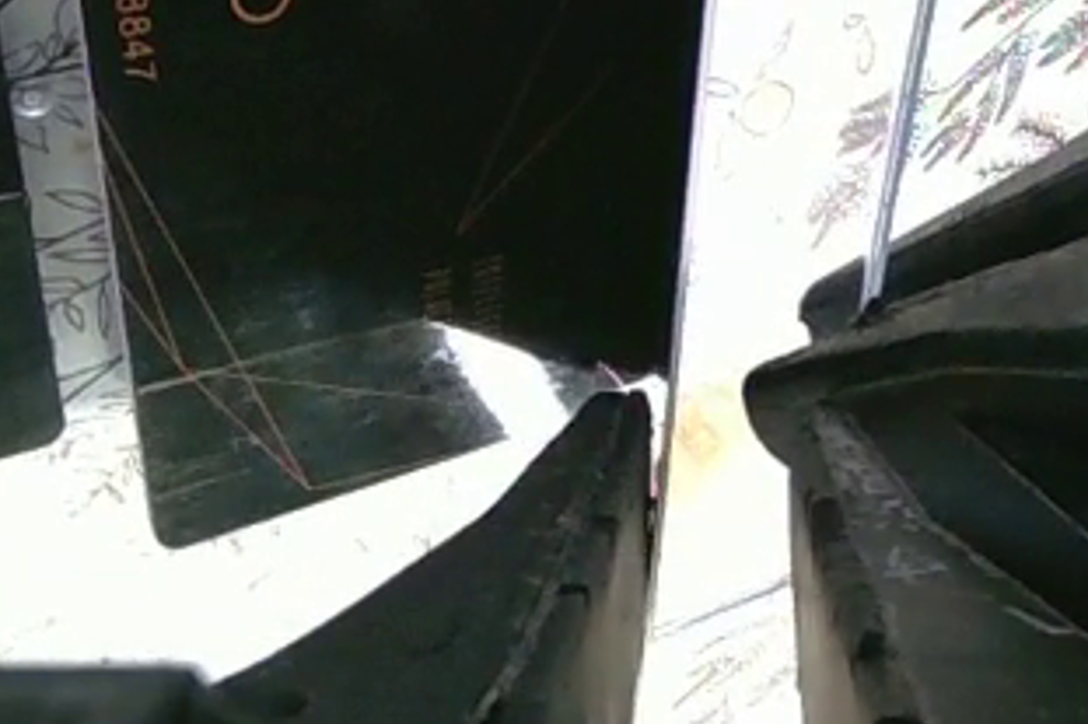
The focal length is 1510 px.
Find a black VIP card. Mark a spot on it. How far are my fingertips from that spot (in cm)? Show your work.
Where the fingertips would meet: pixel (712, 423), depth ~ 14.9 cm
Black VIP card: pixel (393, 78), depth ~ 14.7 cm
Ahead = object depth - fingertip depth = 14.7 - 14.9 = -0.2 cm
Right of the fingertips ~ -3.1 cm
Down from the fingertips ~ -3.4 cm
Straight-line distance = sqrt(ahead**2 + right**2 + down**2) = sqrt((-0.2)**2 + (-3.1)**2 + (-3.4)**2) = 4.6 cm
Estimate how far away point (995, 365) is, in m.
0.121
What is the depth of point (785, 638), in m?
0.304
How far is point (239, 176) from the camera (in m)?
0.142
